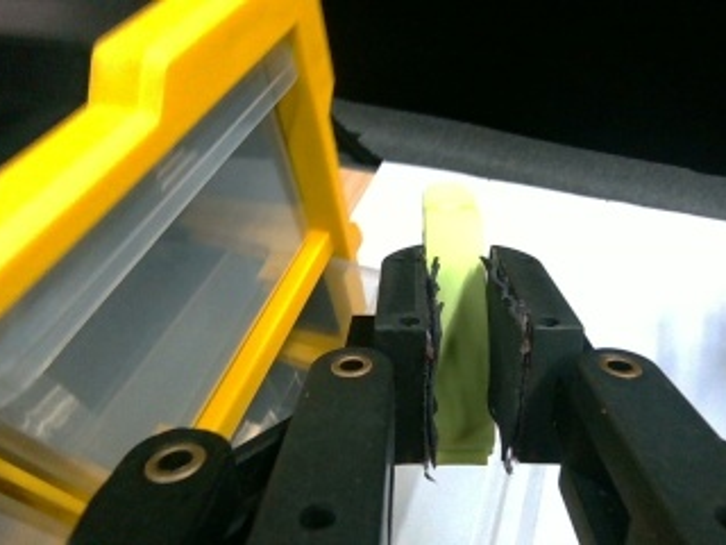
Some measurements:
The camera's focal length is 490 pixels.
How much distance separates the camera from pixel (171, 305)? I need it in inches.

6 in

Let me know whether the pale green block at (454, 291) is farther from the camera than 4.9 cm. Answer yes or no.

Yes

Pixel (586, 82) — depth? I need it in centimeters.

119 cm

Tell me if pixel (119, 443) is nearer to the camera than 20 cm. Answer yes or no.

Yes

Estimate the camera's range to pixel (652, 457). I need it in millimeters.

51 mm

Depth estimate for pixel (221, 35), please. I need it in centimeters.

12 cm

